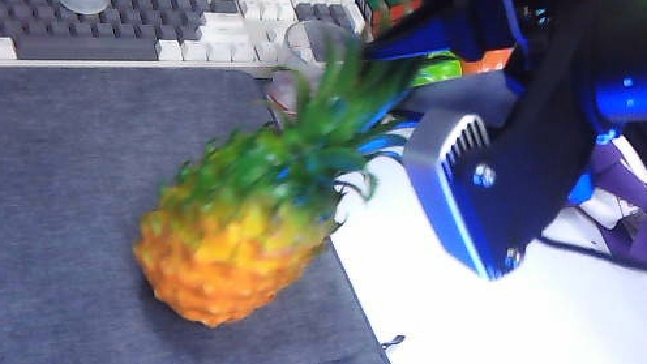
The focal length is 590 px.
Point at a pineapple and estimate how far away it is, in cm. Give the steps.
Pixel: (232, 232)
Edges: (168, 303), (381, 63)
Apparent size = sqrt((381 - 168)^2 + (303 - 63)^2) = 321 px
Physical size: about 18.2 cm
Distance = focal length * physical size / apparent size = 590 * 18.2 / 321 = 33.5 cm
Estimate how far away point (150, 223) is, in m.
0.354
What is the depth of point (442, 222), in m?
0.213
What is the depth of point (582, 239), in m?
0.597
